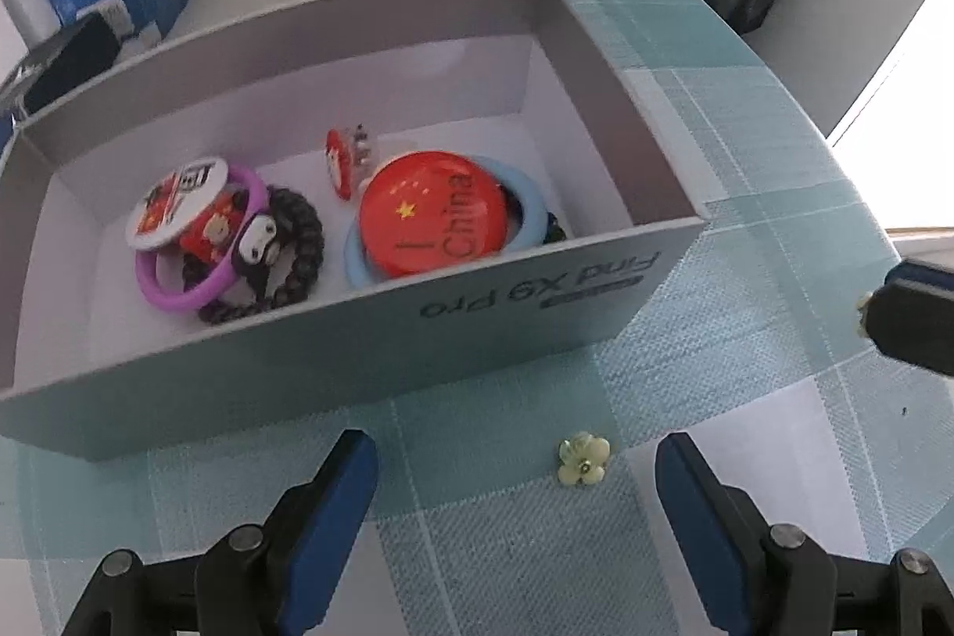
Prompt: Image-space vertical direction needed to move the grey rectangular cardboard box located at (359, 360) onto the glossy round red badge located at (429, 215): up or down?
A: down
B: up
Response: B

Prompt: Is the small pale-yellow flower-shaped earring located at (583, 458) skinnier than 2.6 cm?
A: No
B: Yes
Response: B

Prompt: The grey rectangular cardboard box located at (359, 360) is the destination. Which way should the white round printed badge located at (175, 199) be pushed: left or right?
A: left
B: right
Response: B

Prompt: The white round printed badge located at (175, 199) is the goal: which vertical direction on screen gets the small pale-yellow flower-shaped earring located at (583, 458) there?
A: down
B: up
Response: B

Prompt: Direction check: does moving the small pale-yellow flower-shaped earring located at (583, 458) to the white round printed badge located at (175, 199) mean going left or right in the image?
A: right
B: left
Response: B

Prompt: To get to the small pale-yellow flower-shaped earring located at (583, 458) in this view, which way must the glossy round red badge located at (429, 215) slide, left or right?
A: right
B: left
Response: A

